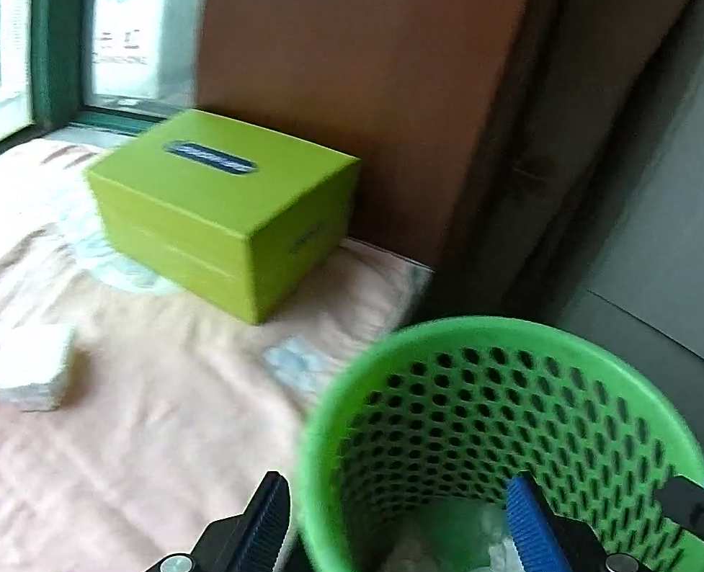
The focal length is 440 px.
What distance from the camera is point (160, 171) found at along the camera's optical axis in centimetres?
33.4

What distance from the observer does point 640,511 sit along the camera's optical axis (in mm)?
252

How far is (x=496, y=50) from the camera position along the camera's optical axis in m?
0.30

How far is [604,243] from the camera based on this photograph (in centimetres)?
55.8

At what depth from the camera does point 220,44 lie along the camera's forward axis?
1.261 feet

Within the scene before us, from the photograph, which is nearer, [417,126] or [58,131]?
[417,126]

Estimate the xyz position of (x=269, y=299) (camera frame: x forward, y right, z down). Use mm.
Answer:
(337, -63, 9)

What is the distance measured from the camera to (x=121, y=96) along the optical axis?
888 mm

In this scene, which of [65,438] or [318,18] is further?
[318,18]

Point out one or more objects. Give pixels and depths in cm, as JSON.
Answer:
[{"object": "white foam-like block", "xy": [34, 369], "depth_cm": 24.5}, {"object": "round green perforated plastic basket", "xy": [614, 376], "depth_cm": 29.4}, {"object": "peach cloth-covered ledge", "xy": [37, 491], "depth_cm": 20.4}, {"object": "lime-green cardboard box", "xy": [225, 217], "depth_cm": 29.0}]

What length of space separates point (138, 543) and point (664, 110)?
695mm

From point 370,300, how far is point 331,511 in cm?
19.5

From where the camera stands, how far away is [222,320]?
335 millimetres

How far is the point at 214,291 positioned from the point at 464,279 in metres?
0.55

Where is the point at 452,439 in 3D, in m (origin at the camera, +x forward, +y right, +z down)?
(0.383, 0.093, 0.141)

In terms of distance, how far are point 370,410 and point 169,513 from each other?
0.500 feet

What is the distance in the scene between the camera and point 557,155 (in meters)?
0.60

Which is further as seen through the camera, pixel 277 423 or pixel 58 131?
pixel 58 131
